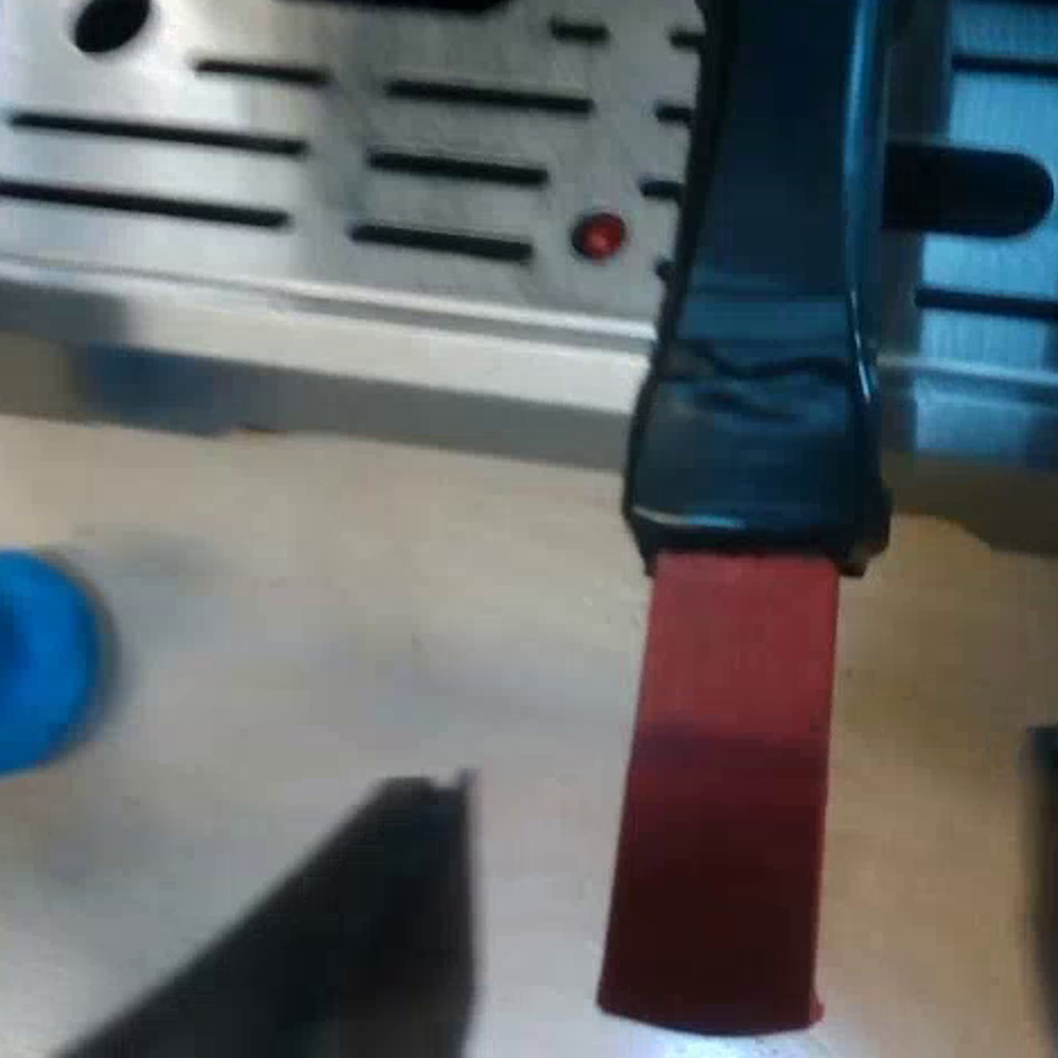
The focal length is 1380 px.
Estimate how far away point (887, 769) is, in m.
0.293
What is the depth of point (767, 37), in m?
0.153
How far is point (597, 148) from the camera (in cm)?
26.9
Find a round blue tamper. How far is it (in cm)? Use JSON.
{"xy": [23, 663], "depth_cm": 29.7}
